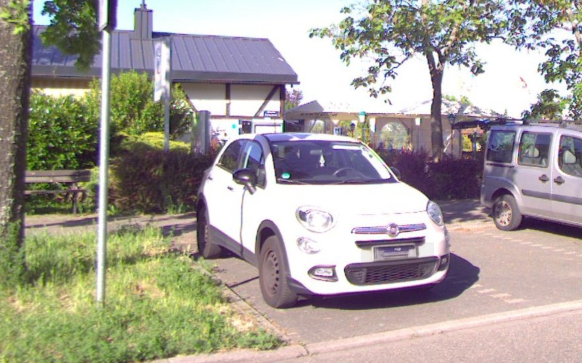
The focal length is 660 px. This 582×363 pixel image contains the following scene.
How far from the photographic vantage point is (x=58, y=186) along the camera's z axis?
42.9ft

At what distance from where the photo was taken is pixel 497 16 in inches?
671

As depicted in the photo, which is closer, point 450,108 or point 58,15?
point 58,15

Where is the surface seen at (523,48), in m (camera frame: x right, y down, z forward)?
(6.97, -3.82, 18.80)

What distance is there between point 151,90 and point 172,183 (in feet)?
8.41

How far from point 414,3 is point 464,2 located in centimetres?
156

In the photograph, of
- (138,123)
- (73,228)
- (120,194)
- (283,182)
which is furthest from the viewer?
(138,123)

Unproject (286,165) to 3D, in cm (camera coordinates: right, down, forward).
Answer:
(-4, -21, 894)

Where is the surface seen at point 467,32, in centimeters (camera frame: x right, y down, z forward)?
(530, -429, 1901)

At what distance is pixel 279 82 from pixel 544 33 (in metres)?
8.04

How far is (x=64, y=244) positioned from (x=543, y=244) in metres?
6.35

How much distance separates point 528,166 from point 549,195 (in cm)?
65

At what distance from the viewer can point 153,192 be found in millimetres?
12325

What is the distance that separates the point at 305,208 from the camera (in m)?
5.94

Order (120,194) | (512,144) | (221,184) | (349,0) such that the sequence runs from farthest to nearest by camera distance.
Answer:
(349,0), (120,194), (512,144), (221,184)

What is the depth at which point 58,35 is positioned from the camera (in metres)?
8.27

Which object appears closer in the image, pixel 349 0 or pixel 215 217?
pixel 215 217

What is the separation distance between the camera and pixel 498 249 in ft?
28.8

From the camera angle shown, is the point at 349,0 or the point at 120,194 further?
the point at 349,0

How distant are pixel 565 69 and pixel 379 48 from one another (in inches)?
250

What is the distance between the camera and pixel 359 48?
58.1 ft

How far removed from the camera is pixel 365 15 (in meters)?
19.9

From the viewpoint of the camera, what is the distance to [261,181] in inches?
261
